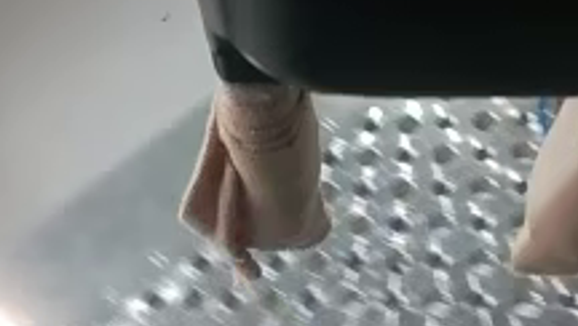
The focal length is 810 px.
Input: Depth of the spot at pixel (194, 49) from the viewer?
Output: Approximately 138.2 cm.
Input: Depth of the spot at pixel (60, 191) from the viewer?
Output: Approximately 129.6 cm.
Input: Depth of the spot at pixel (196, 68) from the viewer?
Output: Approximately 135.6 cm.
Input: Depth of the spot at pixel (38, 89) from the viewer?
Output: Approximately 143.8 cm.
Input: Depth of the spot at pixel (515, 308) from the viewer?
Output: Approximately 24.6 cm.
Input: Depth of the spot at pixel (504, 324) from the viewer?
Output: Approximately 24.4 cm.
